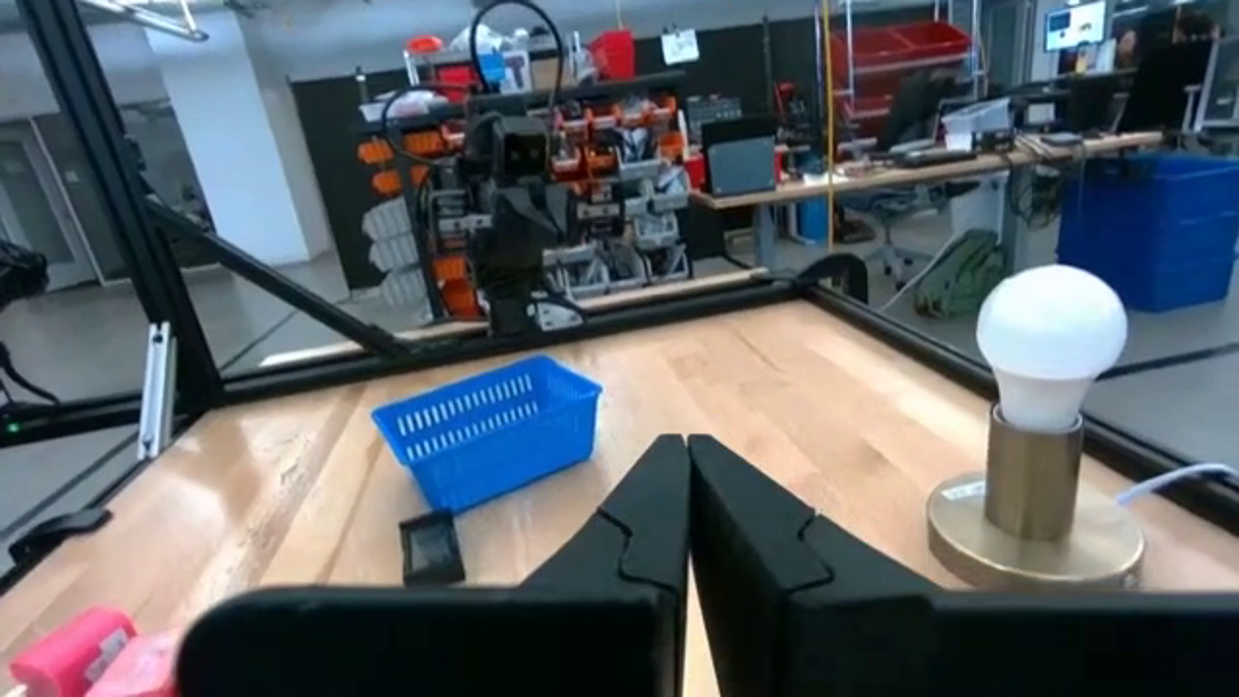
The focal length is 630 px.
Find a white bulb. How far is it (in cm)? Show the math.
Position in the image: (1052, 322)
Opposite edges: (1001, 405), (1089, 273)
Span in the image = √((1089 − 1001)² + (405 − 273)²) = 159 px
Real span ≈ 7.1 cm
Depth = focal length × real span ÷ span in the image = 630 × 7.1 ÷ 159 = 28.1 cm
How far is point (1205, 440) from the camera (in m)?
1.69
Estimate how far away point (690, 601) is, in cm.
32.8
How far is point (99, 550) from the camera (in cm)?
45.9
